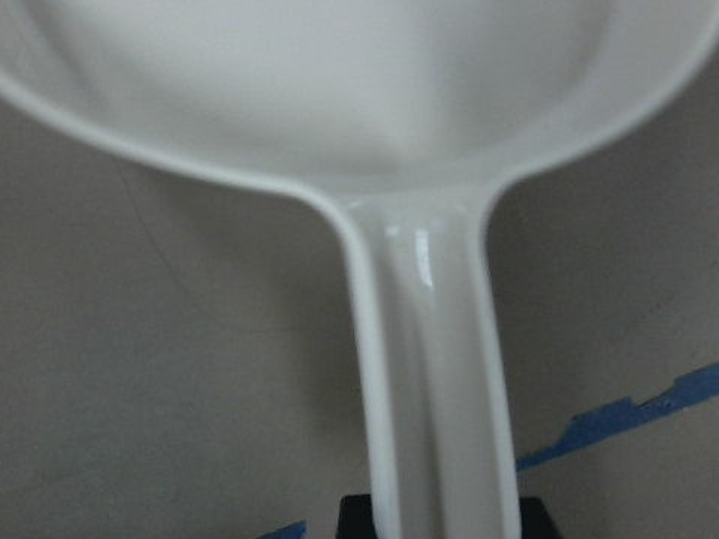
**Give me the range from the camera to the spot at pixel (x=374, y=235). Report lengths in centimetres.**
Approx. 15.3 centimetres

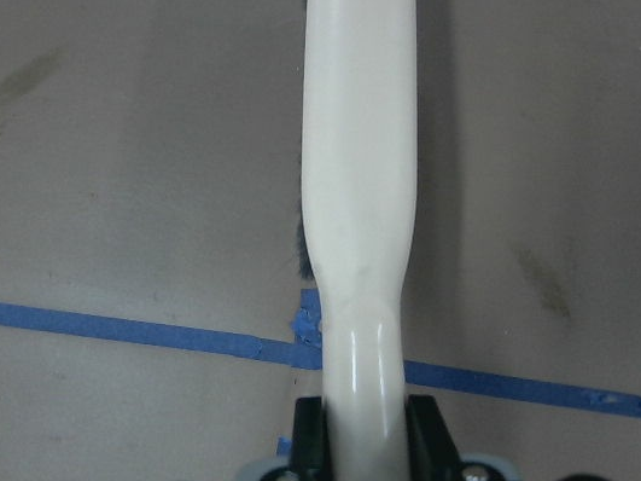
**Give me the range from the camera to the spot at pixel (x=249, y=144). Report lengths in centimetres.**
Approx. 26.1 centimetres

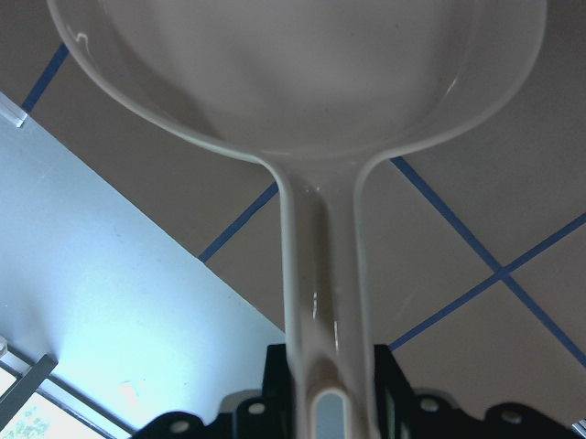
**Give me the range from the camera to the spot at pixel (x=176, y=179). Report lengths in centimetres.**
Approx. 44.7 centimetres

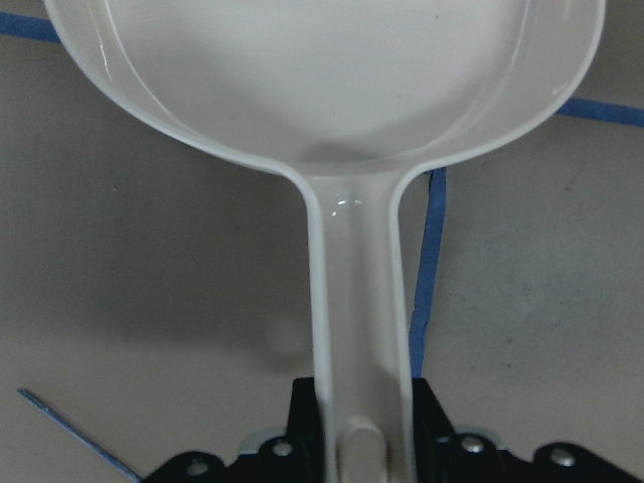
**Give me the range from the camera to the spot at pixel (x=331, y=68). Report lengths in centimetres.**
Approx. 21.4 centimetres

